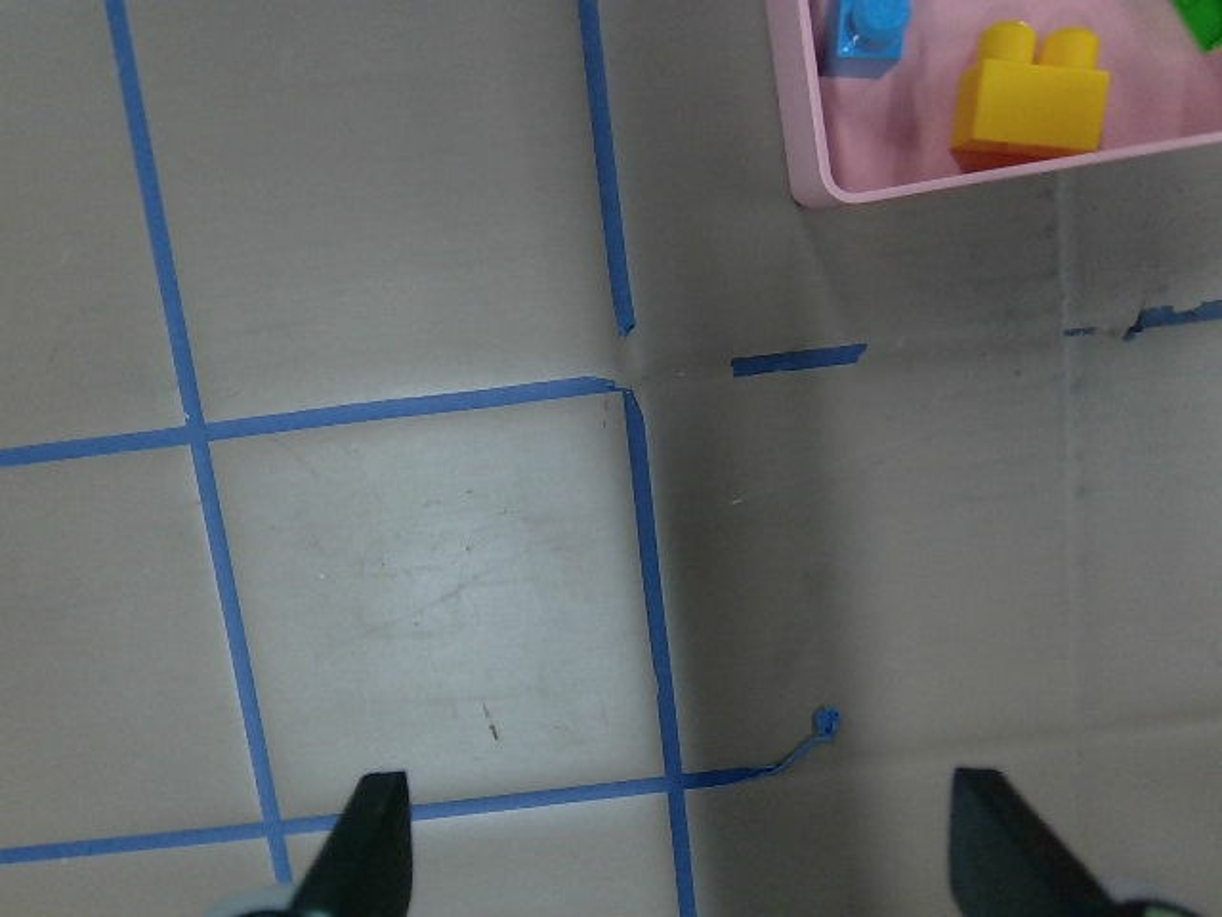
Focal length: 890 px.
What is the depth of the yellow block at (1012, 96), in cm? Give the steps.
Actual size ≈ 6.8 cm
Endpoints: (959, 91), (1103, 106)
Size in the image = √((1103 − 959)² + (106 − 91)²) = 145 px
Distance from the camera = focal length × actual size ÷ size in the image = 890 × 6.8 ÷ 145 = 41.7 cm
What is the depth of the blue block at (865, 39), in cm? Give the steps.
Actual size ≈ 3.6 cm
Endpoints: (827, 39), (904, 39)
Size in the image = 904 − 827 = 77 px
Distance from the camera = focal length × actual size ÷ size in the image = 890 × 3.6 ÷ 77 = 41.6 cm
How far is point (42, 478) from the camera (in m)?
0.490
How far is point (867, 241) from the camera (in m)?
0.473
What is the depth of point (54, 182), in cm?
46.2
